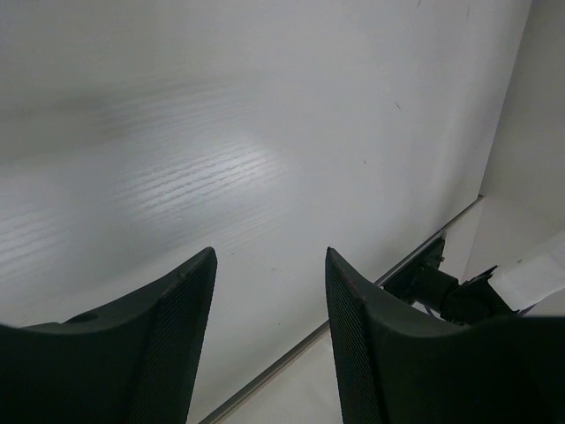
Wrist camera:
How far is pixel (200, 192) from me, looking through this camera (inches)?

9.2

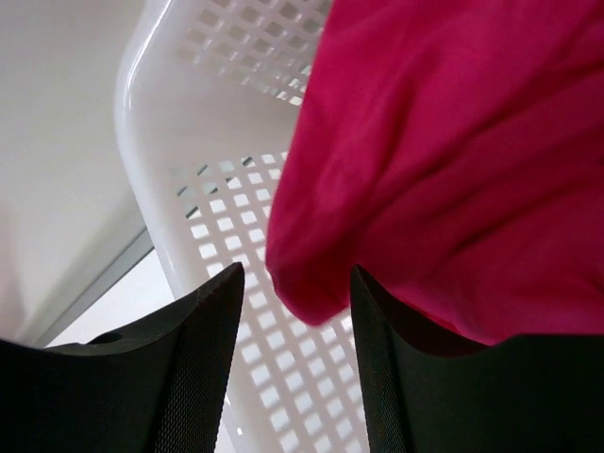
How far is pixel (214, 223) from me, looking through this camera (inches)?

7.0

